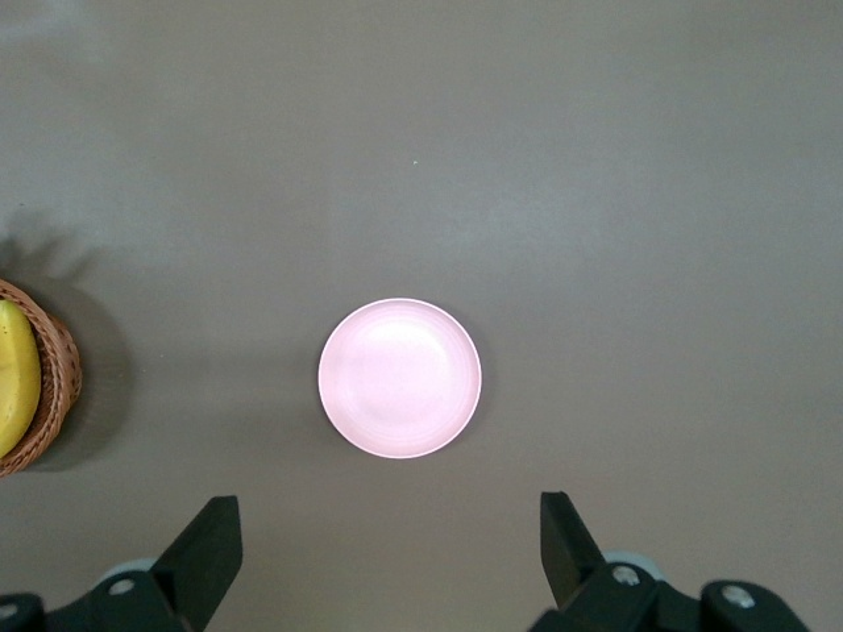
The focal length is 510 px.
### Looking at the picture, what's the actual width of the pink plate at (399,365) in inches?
About 7.8 inches.

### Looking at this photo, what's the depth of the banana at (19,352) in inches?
About 22.7 inches.

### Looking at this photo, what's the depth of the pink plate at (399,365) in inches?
About 24.9 inches.

